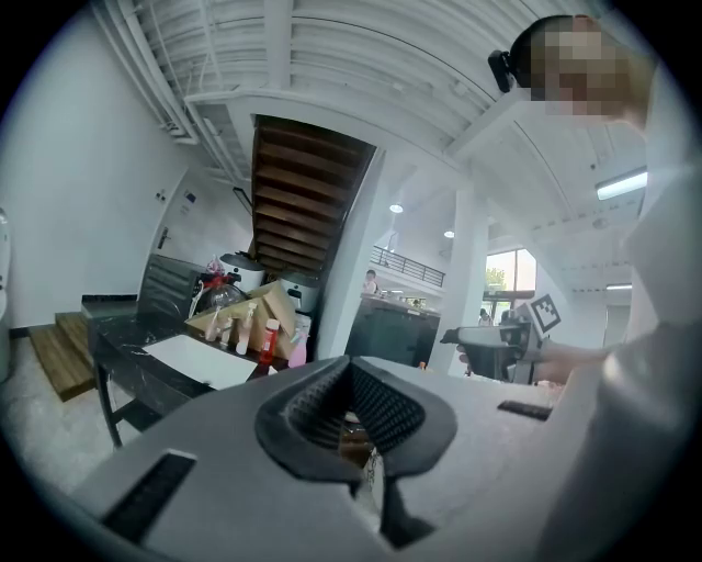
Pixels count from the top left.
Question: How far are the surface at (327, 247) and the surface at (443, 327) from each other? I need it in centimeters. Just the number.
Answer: 202.9

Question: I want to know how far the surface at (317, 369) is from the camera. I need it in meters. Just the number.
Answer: 0.084

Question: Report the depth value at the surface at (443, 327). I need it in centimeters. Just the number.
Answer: 127.8

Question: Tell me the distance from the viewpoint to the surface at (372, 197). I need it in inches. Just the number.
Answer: 53.8

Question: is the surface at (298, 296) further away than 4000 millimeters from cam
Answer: Nope.

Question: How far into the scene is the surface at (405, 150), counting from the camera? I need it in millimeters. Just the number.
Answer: 1299

